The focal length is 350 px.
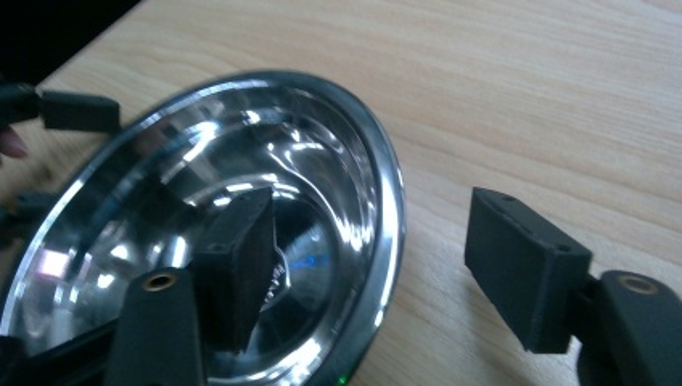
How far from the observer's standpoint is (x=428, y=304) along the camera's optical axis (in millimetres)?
118

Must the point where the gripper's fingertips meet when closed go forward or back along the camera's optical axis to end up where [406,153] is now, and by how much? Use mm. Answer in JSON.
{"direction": "forward", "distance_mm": 41}

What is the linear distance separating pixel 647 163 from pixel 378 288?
111 millimetres

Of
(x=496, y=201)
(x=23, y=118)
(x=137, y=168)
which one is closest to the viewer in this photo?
(x=496, y=201)

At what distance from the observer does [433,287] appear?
0.394ft

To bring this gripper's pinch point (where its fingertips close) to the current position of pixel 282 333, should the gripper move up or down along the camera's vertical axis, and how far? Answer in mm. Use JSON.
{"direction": "down", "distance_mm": 33}

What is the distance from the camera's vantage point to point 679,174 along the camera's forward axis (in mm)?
115

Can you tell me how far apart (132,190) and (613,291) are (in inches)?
6.29

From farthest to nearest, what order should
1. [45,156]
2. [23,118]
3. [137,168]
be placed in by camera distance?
[45,156]
[23,118]
[137,168]

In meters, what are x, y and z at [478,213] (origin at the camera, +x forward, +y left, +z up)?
(0.092, -0.037, -0.005)

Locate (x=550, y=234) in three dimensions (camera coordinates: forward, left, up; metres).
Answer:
(0.073, -0.044, -0.008)

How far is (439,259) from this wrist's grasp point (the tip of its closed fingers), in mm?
33

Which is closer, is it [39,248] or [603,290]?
[603,290]

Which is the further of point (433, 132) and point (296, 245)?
point (433, 132)

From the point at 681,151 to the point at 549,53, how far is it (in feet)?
0.221

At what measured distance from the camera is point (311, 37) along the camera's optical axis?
0.226m

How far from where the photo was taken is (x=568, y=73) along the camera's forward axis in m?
0.150

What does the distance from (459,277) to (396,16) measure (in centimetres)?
16.3

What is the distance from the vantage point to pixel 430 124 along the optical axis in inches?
6.22

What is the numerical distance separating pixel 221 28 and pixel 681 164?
0.284 meters

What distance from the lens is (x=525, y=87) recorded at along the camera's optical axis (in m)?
0.153

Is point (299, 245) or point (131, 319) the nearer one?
point (131, 319)

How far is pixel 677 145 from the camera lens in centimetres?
12.0

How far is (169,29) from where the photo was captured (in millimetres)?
301

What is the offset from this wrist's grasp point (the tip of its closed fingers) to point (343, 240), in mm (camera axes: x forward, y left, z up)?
(0, 8, -7)

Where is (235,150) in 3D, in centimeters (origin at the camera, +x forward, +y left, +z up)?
(14.4, 4.3, 1.8)

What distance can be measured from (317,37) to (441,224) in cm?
15.4
